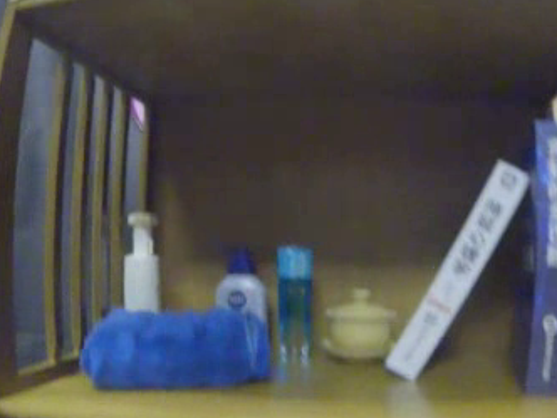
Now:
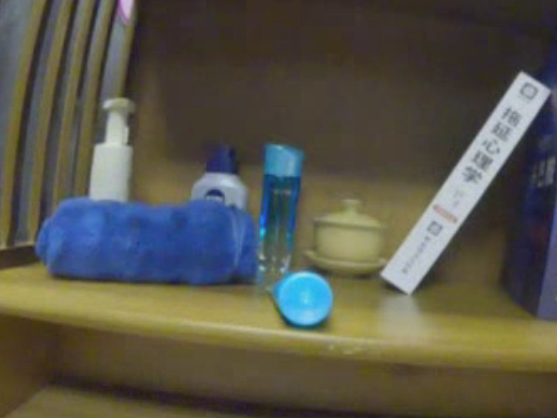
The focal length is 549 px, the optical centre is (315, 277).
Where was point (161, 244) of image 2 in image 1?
[185, 357]
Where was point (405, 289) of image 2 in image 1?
[408, 376]
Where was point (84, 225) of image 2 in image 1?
[118, 345]
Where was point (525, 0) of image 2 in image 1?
[503, 77]
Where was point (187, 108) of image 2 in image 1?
[204, 206]
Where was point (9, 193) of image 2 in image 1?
[51, 311]
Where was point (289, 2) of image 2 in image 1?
[288, 100]
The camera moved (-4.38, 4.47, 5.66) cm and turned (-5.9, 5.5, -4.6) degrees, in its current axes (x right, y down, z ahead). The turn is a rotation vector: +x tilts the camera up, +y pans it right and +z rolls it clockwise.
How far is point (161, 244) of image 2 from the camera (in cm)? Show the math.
Same point in image 1: (185, 357)
Lens distortion: too large to triangulate
Depth ≈ 39.0 cm
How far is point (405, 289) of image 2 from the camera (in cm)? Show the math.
Same point in image 1: (408, 376)
Lens distortion: too large to triangulate
Depth ≈ 47.6 cm
